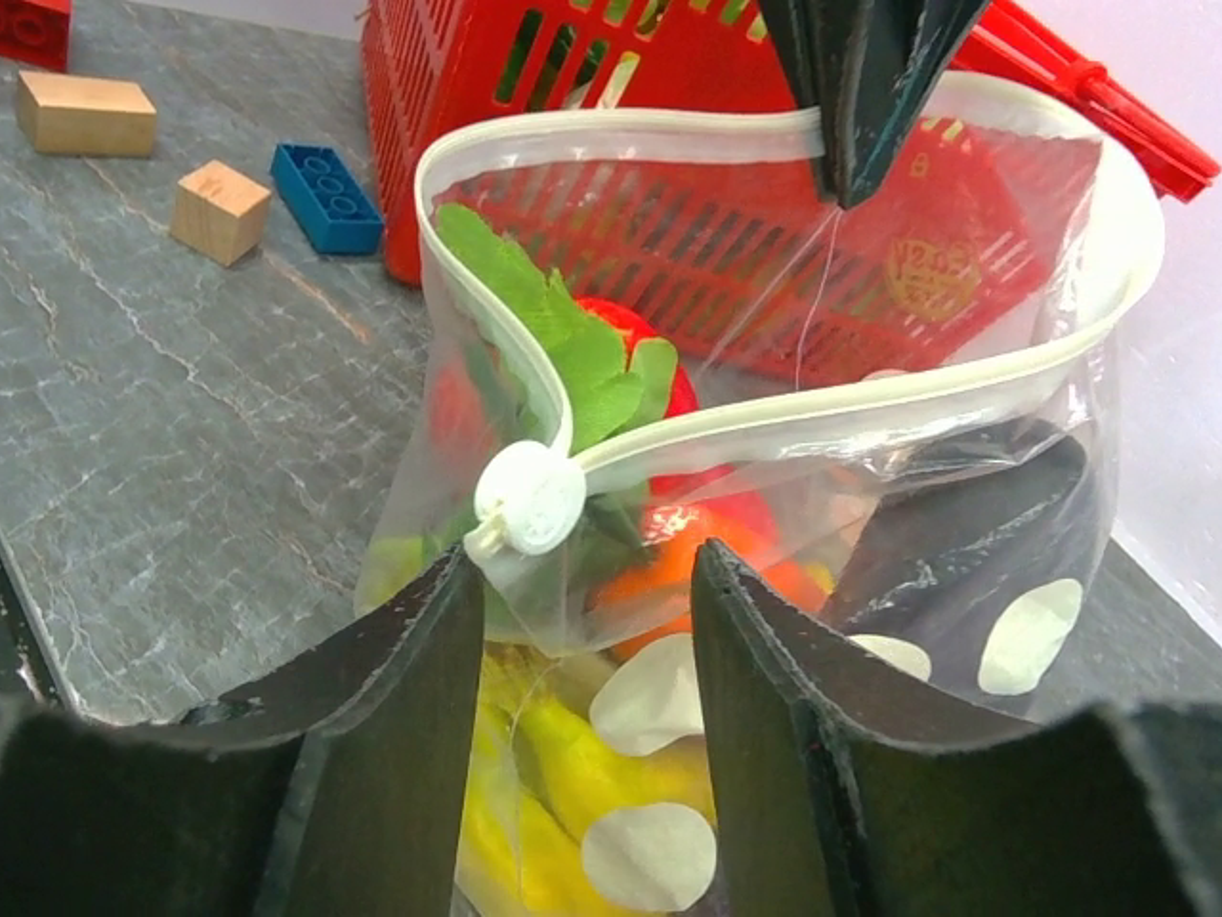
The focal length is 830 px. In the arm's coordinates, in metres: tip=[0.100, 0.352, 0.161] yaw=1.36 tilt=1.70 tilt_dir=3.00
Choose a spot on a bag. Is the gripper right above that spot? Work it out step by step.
Bag: pixel (804, 411)
Where the gripper would land: (586, 554)
Gap right in the picture ≈ 0.018 m
Gap up in the picture ≈ 0.005 m
Picture right, in the arm's axes = (cos(yaw), sin(yaw)) = (cos(1.36), sin(1.36)) = (0.209, 0.978)
Picture up, in the arm's axes = (-sin(yaw), cos(yaw)) = (-0.978, 0.209)
Move = gap right × picture right + gap up × picture up = 0.018 × (0.209, 0.978) + 0.005 × (-0.978, 0.209) = (-0.001, 0.019) m
New position = tip + move = (0.100, 0.352) + (-0.001, 0.019) = (0.099, 0.371) m
Length of the move = √((-0.001)² + 0.019²) = 0.019 m
Lined up (within 0.02 m)? 0.019 < 0.02, so yes
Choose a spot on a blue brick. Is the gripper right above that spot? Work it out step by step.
Blue brick: pixel (321, 191)
Where the gripper would land: (586, 554)
Gap right in the picture ≈ -0.088 m
Gap up in the picture ≈ 0.298 m
Picture right, in the arm's axes = (cos(yaw), sin(yaw)) = (cos(1.36), sin(1.36)) = (0.209, 0.978)
Picture up, in the arm's axes = (-sin(yaw), cos(yaw)) = (-0.978, 0.209)
Move = gap right × picture right + gap up × picture up = -0.088 × (0.209, 0.978) + 0.298 × (-0.978, 0.209) = (-0.310, -0.024) m
New position = tip + move = (0.100, 0.352) + (-0.310, -0.024) = (-0.210, 0.328) m
Length of the move = √((-0.310)² + (-0.024)²) = 0.311 m
Lined up (within 0.02 m)? 0.311 ≥ 0.02, so no
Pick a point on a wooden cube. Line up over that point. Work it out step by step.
Wooden cube: pixel (220, 209)
Where the gripper would land: (586, 554)
Gap right in the picture ≈ -0.120 m
Gap up in the picture ≈ 0.239 m
Picture right, in the arm's axes = (cos(yaw), sin(yaw)) = (cos(1.36), sin(1.36)) = (0.209, 0.978)
Picture up, in the arm's axes = (-sin(yaw), cos(yaw)) = (-0.978, 0.209)
Move = gap right × picture right + gap up × picture up = -0.120 × (0.209, 0.978) + 0.239 × (-0.978, 0.209) = (-0.259, -0.067) m
New position = tip + move = (0.100, 0.352) + (-0.259, -0.067) = (-0.159, 0.285) m
Length of the move = √((-0.259)² + (-0.067)²) = 0.268 m
Lined up already (within 0.02 m)? 0.268 ≥ 0.02, so no
